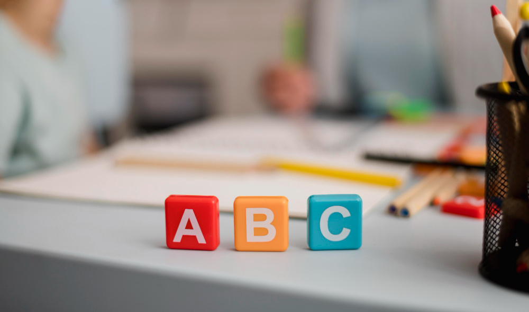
Q1. Tell me how far into the scene the orange cube at (261, 223) sits, measured from the camera. I need it in inches. Format: JSON
A1. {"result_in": 12.0}

Q2. Report the point-to-point distance between the alphabet block at (334, 222) and the wooden pencil at (412, 192). I need it in inches. Format: JSON
A2. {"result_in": 4.1}

Q3. between the alphabet block at (334, 222) and the yellow pencil at (340, 173) which is further from camera
Format: JSON
A3. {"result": "yellow pencil"}

Q4. How far does the orange cube at (261, 223) sit from the yellow pencil at (340, 173) in inches? Format: JSON
A4. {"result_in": 5.7}

Q5. From the camera, how far is the wooden pencil at (412, 192) in inches? Format: JSON
A5. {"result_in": 15.4}

Q6. Please identify which of the red cube at (192, 222) and the spot at pixel (68, 76) is nearest the camera. Format: JSON
A6. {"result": "red cube at (192, 222)"}

Q7. what is distance of the spot at pixel (33, 124) to the camera
I need it in inches. Format: JSON
A7. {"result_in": 17.7}

Q8. Estimate the camera's range to the spot at pixel (510, 245). I need it in inches. Format: JSON
A8. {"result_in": 11.1}

